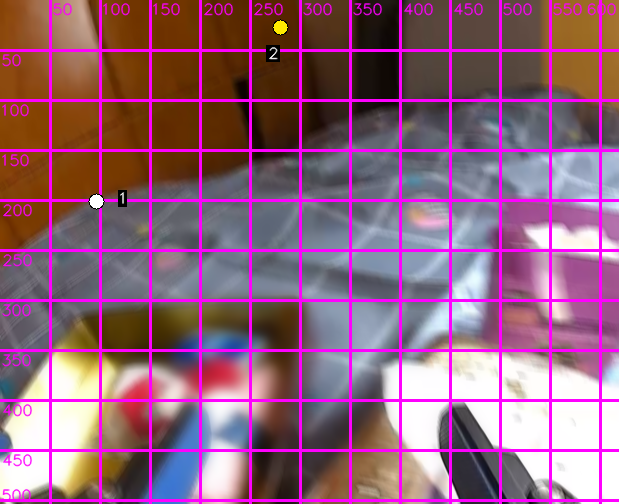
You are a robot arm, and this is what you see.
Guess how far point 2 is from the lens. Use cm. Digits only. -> 129.3
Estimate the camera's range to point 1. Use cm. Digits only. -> 93.7
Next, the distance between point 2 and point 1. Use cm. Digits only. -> 86.1
